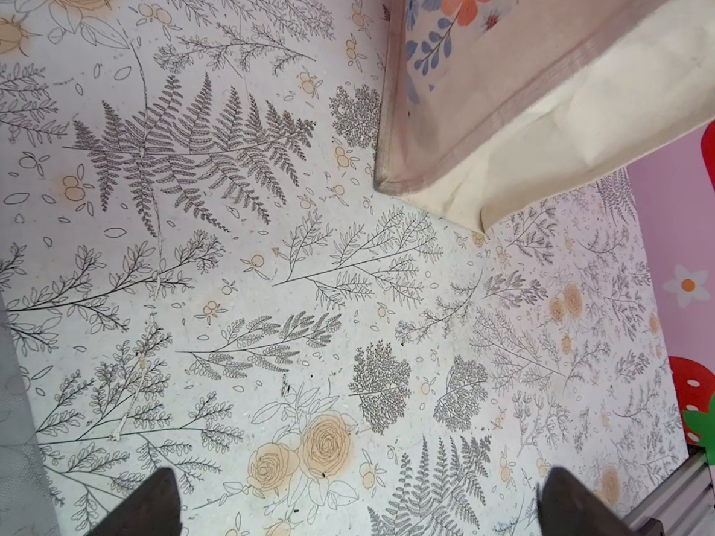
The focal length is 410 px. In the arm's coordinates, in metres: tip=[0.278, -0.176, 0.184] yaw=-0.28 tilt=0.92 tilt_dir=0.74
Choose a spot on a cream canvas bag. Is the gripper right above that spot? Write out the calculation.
Cream canvas bag: at (554, 33)
Where the gripper would land: (196, 418)
Offset right in the picture ≈ 0.133 m
Offset up in the picture ≈ 0.196 m
Picture right, in the arm's axes = (cos(yaw), sin(yaw)) = (cos(-0.28), sin(-0.28)) = (0.961, -0.276)
Picture up, in the arm's axes = (-sin(yaw), cos(yaw)) = (0.276, 0.961)
Move = offset right · picture right + offset up · picture up = 0.133 · (0.961, -0.276) + 0.196 · (0.276, 0.961) = (0.182, 0.152) m
Target = tip + move = (0.278, -0.176) + (0.182, 0.152) = (0.460, -0.024) m
Length of the move = √(0.182² + 0.152²) = 0.237 m
Lined up (within 0.02 m)? 0.237 ≥ 0.02, so no
